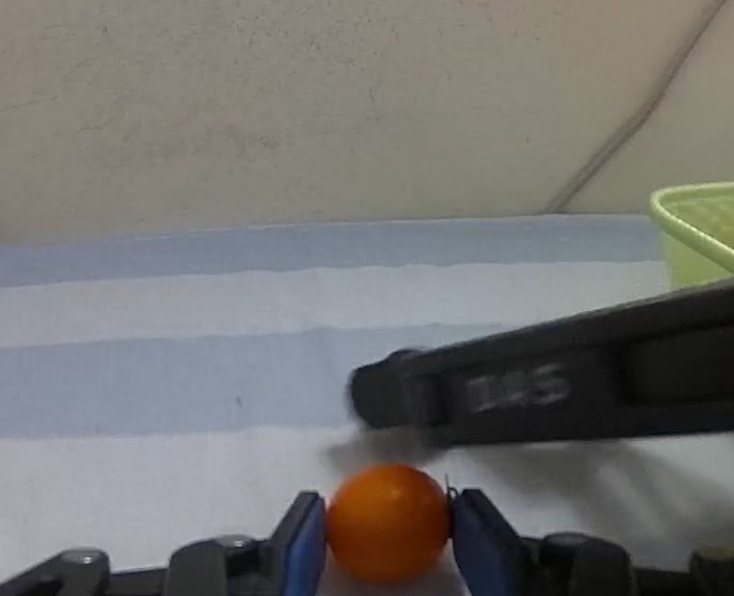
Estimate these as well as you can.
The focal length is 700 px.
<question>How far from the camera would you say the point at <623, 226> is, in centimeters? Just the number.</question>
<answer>39</answer>
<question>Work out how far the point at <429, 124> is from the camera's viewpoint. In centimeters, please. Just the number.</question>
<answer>37</answer>
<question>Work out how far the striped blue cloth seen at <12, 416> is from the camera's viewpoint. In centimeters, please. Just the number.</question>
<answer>21</answer>
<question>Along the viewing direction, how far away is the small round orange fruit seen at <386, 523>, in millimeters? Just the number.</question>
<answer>138</answer>
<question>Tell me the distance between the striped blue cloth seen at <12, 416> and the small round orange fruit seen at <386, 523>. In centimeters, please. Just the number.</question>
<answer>14</answer>
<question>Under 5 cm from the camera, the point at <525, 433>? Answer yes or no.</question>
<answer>No</answer>
